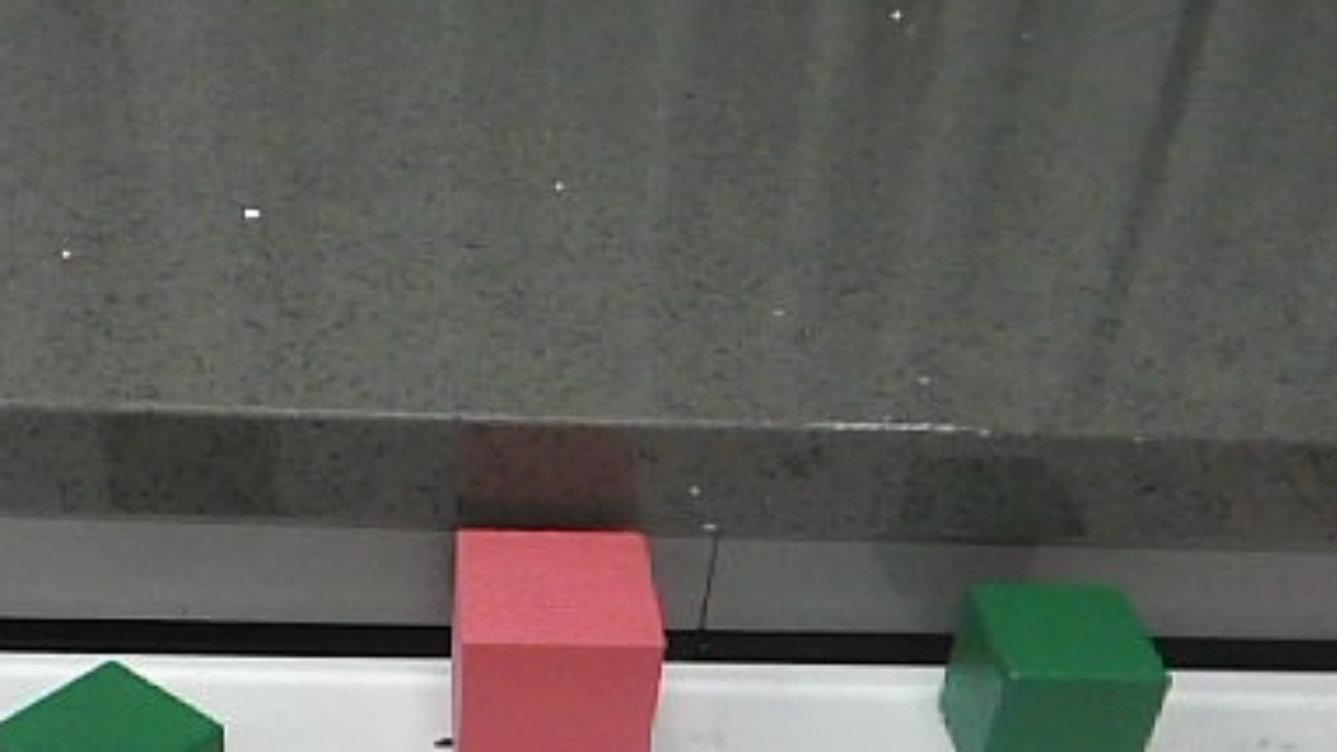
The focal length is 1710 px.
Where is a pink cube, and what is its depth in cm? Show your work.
Position in the image: (561, 638)
Edge pixels: (453, 664), (659, 664)
Apparent size = 659 − 453 = 206 px
Physical size ≈ 6.0 cm
Distance from the camera = focal length × physical size ÷ apparent size = 1710 × 6.0 ÷ 206 = 49.8 cm
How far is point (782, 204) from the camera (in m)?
0.67
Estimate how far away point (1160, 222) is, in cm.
66.8
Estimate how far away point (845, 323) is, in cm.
58.8
